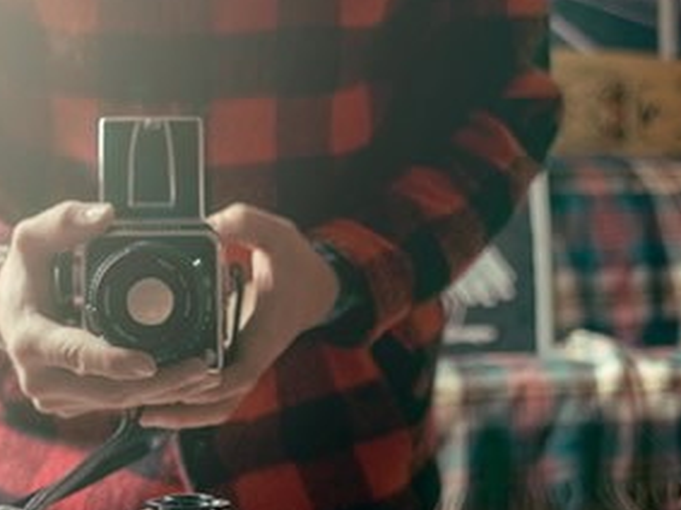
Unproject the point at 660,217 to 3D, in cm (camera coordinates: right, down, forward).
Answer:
(40, -5, 188)

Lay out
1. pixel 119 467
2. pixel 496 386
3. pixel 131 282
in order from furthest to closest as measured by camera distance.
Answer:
pixel 496 386
pixel 119 467
pixel 131 282

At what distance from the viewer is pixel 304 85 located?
3.00 ft

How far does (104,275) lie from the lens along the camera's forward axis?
73 centimetres

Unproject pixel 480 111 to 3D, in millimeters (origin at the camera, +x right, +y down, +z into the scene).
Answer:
(87, -89, 943)

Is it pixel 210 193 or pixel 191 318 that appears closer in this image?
pixel 191 318

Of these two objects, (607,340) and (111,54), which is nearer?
(111,54)

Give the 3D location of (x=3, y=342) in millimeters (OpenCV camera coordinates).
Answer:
(-181, 47, 807)

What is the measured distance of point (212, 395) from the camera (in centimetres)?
84

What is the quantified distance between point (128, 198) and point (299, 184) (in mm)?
165

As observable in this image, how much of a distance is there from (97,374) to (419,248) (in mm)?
218

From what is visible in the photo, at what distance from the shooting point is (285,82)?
92 cm

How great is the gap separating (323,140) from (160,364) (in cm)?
21

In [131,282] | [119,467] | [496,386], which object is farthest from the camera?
[496,386]

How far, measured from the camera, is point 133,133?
0.77 meters

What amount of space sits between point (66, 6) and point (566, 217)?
1.07 metres

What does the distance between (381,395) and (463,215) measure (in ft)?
0.40

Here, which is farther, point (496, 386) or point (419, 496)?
point (496, 386)

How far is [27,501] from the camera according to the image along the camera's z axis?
875mm

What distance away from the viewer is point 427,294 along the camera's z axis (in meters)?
0.90

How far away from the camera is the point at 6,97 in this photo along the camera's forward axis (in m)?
0.92

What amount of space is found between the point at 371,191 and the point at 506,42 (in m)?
0.13

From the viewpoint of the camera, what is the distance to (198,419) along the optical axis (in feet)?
2.87
